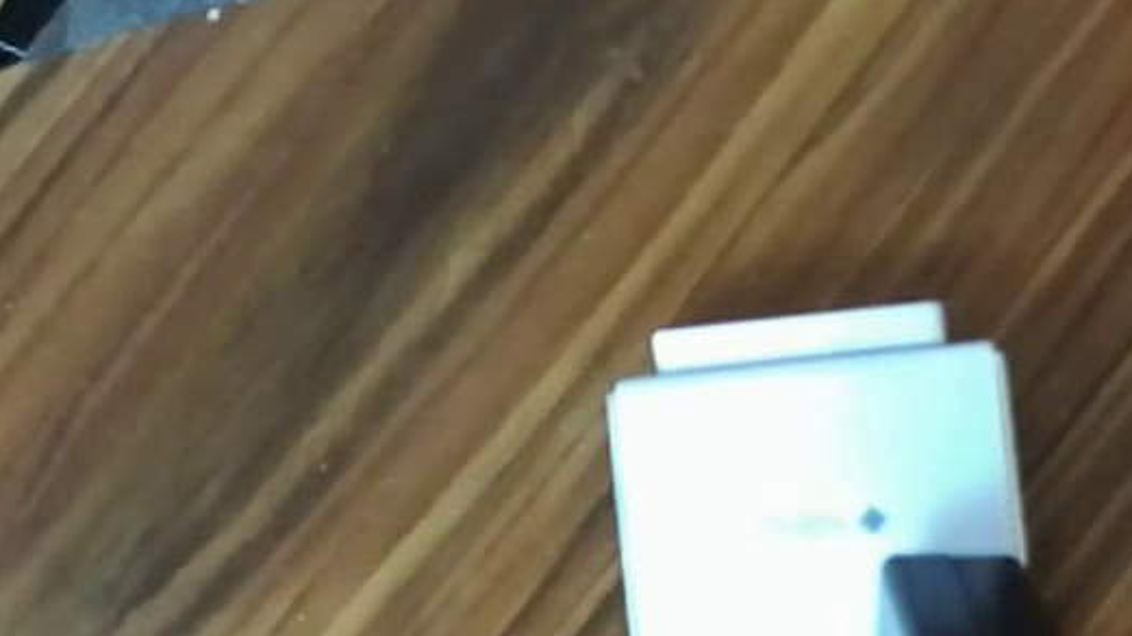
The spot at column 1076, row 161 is 0.0 cm above the work surface.
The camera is 19.2 cm above the work surface.
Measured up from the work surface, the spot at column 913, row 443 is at 1.5 cm.
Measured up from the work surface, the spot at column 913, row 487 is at 1.5 cm.
